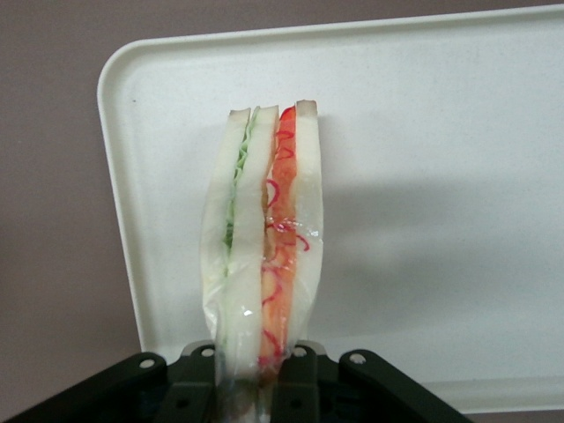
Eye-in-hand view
Is pixel <59, 171> nearer than 10 cm to the camera or not?
Answer: No
Please determine how far apart pixel <353, 342> and the cream tray at <441, 176> are. Answer in a sentence.
Answer: They're about 13 cm apart.
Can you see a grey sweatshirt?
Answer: No
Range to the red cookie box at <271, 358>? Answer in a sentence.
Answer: I can't see the red cookie box here.
Find the depth of pixel <60, 18>. Tell me briefly.
Answer: Somewhere near 21 cm.
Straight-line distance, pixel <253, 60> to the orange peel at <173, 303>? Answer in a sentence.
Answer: I can't answer that: there isn't an orange peel in the photo.
Which is closer to where the photo was taken from, the sandwich or pixel <52, 160>? Tell me briefly.
Answer: The sandwich, I think.
